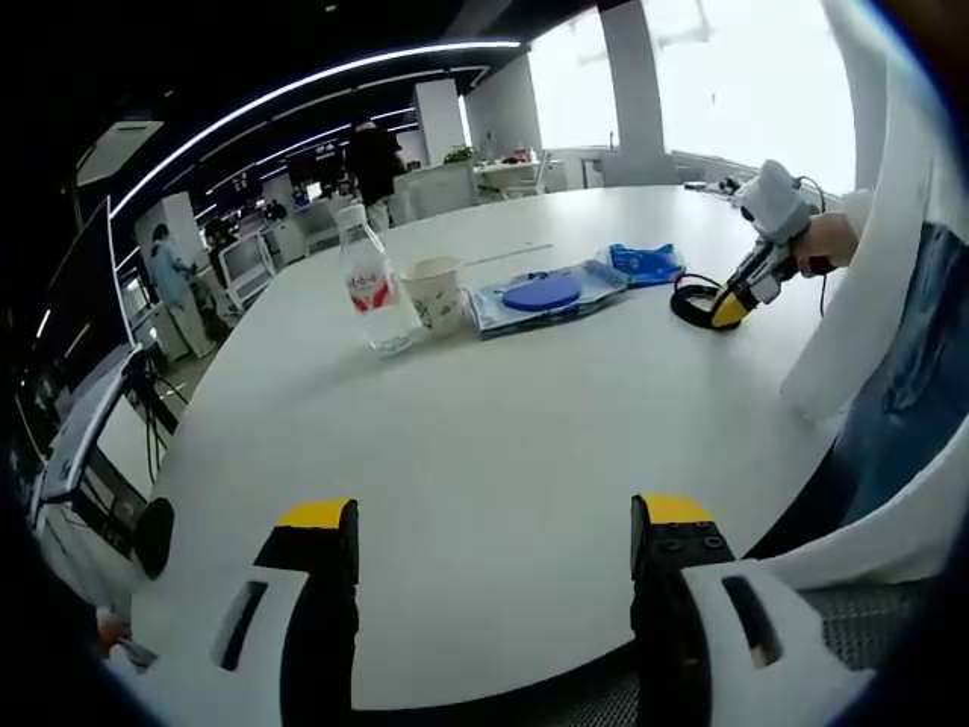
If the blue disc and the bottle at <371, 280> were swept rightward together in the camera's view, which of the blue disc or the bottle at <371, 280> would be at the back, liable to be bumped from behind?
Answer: the bottle
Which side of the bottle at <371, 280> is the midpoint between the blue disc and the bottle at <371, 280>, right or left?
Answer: right
